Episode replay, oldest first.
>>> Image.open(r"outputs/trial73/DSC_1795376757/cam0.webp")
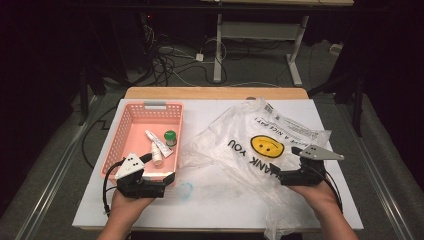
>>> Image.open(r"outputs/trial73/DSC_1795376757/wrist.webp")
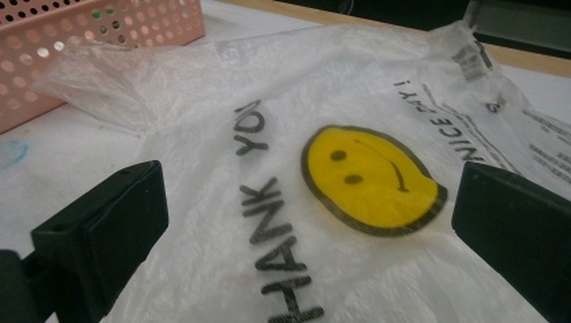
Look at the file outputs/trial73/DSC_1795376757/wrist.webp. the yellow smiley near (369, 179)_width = 11 centimetres
